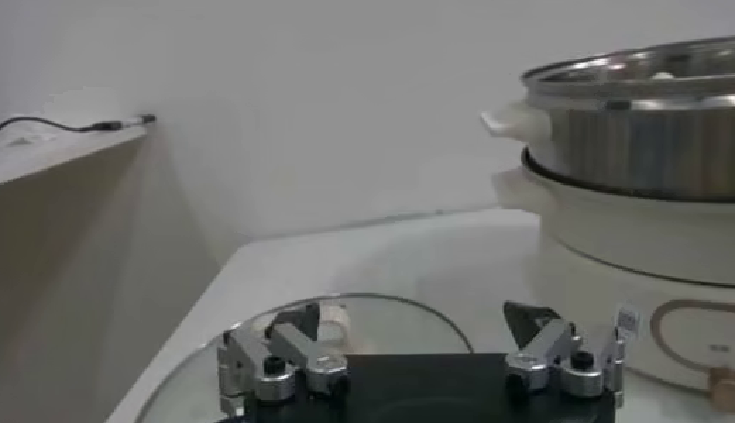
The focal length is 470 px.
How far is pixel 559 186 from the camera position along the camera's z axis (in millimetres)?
333

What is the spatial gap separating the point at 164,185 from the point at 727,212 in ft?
2.347

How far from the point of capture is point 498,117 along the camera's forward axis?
0.369m

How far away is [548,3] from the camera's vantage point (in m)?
0.622

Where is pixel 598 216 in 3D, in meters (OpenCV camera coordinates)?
(0.160, 0.003, 0.312)

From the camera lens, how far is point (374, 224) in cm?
73.6

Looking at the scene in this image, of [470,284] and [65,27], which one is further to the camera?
[65,27]

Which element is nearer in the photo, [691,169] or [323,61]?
[691,169]

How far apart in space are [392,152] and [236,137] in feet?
0.781

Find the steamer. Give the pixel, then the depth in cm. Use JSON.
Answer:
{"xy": [696, 121], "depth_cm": 24.6}

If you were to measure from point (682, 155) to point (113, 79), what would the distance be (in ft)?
2.369

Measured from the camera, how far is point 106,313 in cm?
81.8

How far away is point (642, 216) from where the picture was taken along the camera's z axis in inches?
11.21

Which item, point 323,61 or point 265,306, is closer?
point 265,306

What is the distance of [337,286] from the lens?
22.09 inches

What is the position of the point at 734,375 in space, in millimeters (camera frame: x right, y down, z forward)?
(230, 103, 279)

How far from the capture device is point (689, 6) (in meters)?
0.614

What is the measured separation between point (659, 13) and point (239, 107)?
2.022 ft
